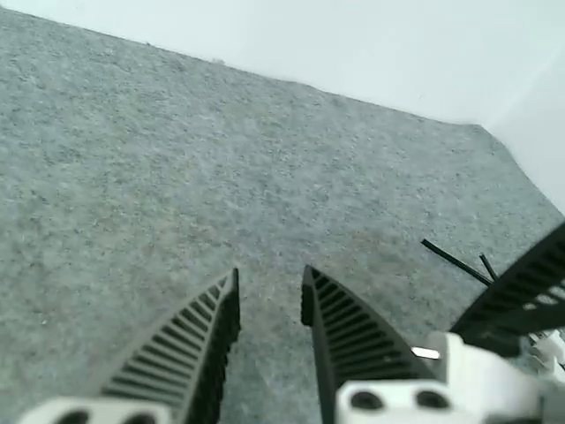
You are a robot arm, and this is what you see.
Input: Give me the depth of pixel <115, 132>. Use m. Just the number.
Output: 0.237
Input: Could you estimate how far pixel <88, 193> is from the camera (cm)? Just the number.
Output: 20.4
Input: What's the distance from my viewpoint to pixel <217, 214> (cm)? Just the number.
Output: 23.0
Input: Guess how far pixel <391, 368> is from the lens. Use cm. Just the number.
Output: 8.4
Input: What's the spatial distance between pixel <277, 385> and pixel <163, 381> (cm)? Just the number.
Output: 12.2
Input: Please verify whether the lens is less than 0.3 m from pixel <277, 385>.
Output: Yes
